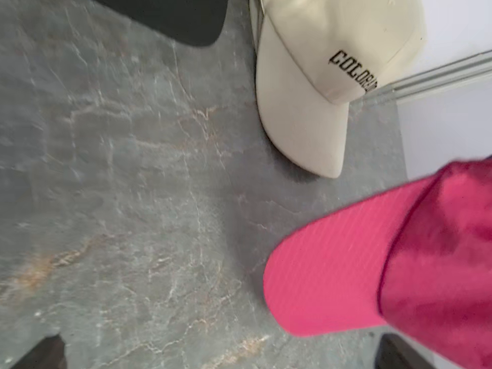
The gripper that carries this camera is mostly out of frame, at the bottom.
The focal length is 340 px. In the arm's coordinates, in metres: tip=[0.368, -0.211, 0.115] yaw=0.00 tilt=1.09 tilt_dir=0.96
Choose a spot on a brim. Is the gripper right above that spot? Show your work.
Brim: pixel (325, 265)
Where the gripper would land: (57, 330)
Offset right in the picture: about 0.121 m
Offset up in the picture: about 0.029 m
Picture right, in the arm's axes = (cos(yaw), sin(yaw)) = (cos(0.00), sin(0.00)) = (1.000, 0.000)
Picture up, in the arm's axes = (-sin(yaw), cos(yaw)) = (0.000, 1.000)
Move = offset right * picture right + offset up * picture up = 0.121 * (1.000, 0.000) + 0.029 * (0.000, 1.000) = (0.121, 0.029) m
Goal = tip + move = (0.368, -0.211) + (0.121, 0.029) = (0.489, -0.182) m
Distance to move = sqrt(0.121^2 + 0.029^2) = 0.124 m
Lined up (within 0.02 m)? 0.124 >= 0.02, so no
